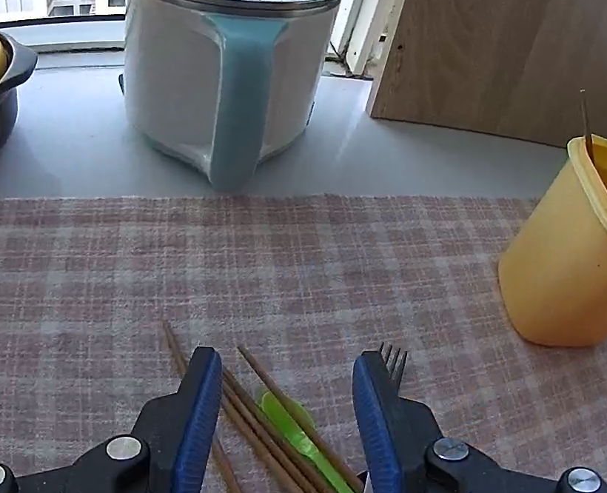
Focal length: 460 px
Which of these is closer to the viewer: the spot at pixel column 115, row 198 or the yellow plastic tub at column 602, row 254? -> The yellow plastic tub at column 602, row 254
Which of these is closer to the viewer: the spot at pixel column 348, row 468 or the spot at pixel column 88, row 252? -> The spot at pixel column 348, row 468
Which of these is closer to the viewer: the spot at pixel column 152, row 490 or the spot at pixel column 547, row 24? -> The spot at pixel column 152, row 490
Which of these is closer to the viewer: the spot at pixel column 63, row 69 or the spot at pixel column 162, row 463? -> The spot at pixel column 162, row 463
